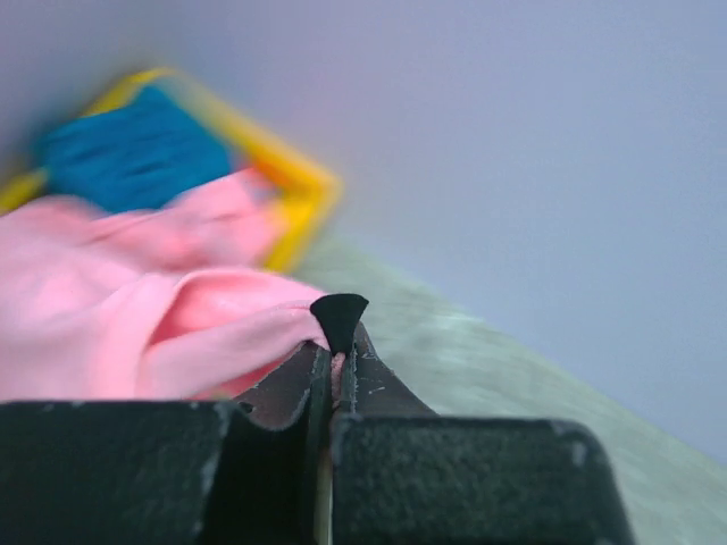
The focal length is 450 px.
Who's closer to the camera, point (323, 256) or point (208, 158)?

Point (208, 158).

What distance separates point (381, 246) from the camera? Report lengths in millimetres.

579 mm.

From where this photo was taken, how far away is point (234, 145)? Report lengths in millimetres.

488 mm.

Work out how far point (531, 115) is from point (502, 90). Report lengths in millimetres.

31 mm.

